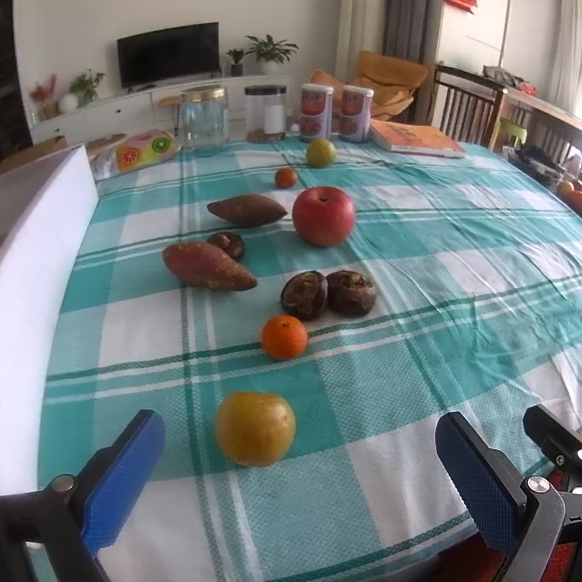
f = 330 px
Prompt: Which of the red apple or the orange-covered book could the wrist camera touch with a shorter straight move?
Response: the red apple

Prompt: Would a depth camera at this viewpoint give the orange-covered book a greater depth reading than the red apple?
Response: yes

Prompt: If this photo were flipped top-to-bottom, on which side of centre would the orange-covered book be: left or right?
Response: right

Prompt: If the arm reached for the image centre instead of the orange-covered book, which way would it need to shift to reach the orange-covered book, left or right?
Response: right

